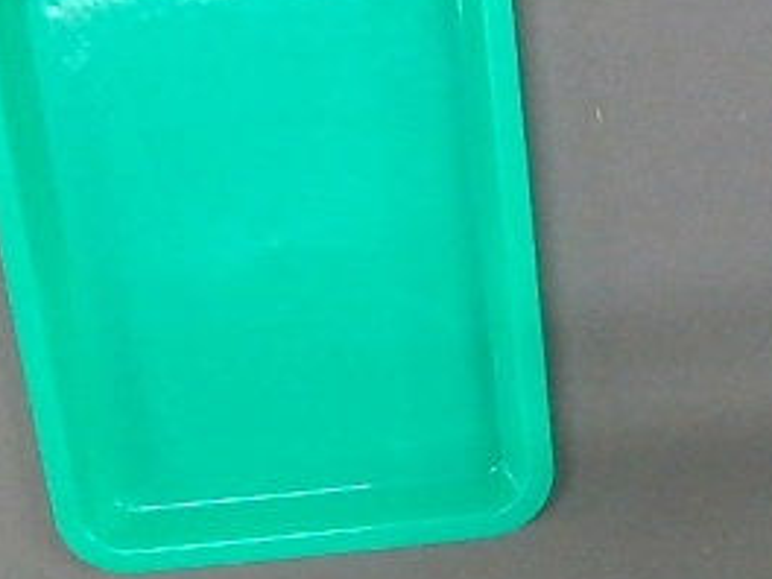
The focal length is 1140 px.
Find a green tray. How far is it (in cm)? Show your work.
Pixel: (250, 112)
Edges: (4, 262), (527, 198)
Apparent size = √((527 - 4)² + (262 - 198)²) = 527 px
Physical size ≈ 26.1 cm
Depth = focal length · physical size / apparent size = 1140 · 26.1 / 527 = 56.5 cm
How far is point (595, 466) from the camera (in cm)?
62.0
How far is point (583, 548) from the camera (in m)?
0.631
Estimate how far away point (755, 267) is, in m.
0.594
